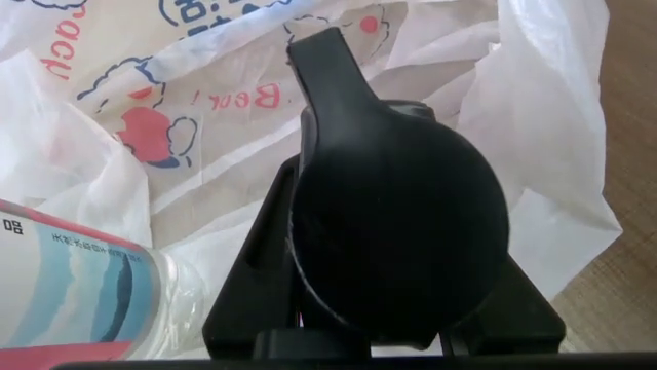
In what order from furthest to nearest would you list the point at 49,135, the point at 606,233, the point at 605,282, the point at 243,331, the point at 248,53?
the point at 248,53 > the point at 49,135 > the point at 605,282 > the point at 606,233 > the point at 243,331

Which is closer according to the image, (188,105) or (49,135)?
(49,135)

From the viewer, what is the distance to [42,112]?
0.594 ft

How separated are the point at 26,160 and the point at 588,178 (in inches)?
9.73

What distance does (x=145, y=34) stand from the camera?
0.692 feet

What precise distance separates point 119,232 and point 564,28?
0.752 ft

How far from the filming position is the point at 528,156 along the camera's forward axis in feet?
0.396

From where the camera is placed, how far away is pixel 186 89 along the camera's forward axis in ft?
0.731

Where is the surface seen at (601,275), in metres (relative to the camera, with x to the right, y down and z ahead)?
(0.127, 0.043, 0.156)

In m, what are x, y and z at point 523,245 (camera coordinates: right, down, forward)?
(0.061, 0.019, 0.104)

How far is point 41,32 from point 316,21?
0.149 m

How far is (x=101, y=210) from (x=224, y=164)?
0.239ft

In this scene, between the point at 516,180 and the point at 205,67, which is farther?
the point at 205,67

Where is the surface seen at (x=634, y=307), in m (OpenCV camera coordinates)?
(0.136, 0.055, 0.149)

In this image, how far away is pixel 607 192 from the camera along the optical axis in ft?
0.559

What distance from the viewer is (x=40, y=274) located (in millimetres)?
95

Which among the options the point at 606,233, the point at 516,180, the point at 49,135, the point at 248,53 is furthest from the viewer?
the point at 248,53

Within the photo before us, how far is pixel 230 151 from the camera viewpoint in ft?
0.689

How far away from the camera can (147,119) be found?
0.730 ft

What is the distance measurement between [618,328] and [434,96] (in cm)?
13.9

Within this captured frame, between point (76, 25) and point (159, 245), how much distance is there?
0.436ft

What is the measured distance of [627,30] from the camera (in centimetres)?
20.6
